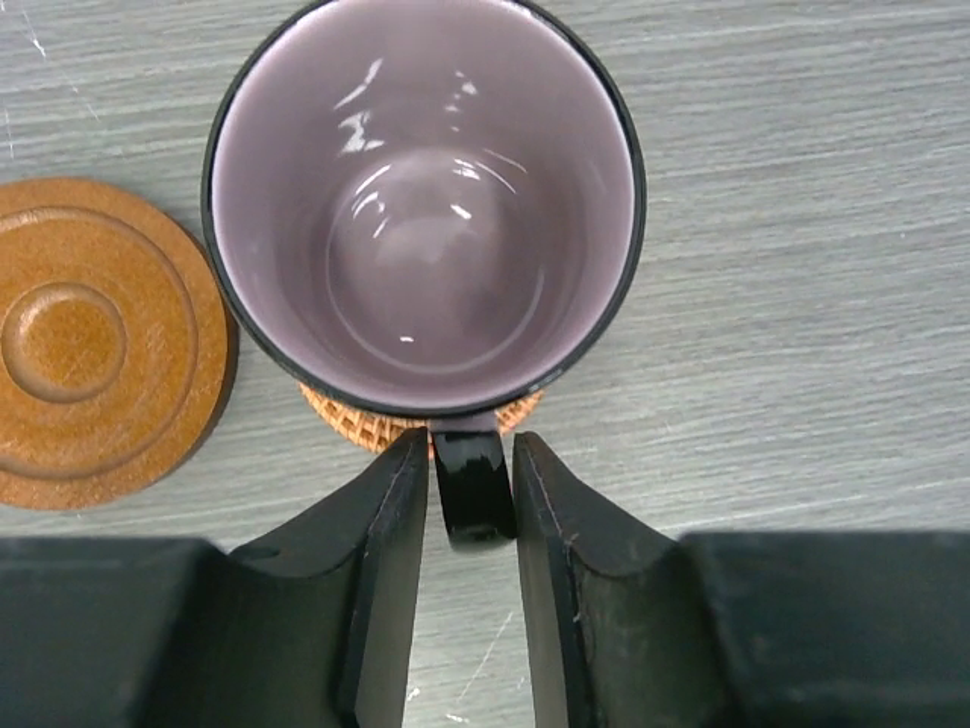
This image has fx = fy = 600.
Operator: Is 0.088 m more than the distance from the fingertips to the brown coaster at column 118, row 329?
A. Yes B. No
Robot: B
